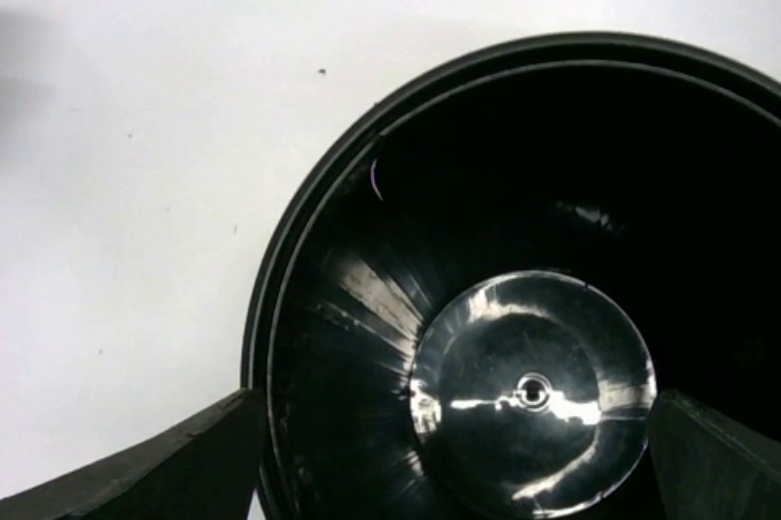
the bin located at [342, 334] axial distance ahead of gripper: 10.2 cm
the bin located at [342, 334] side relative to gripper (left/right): left
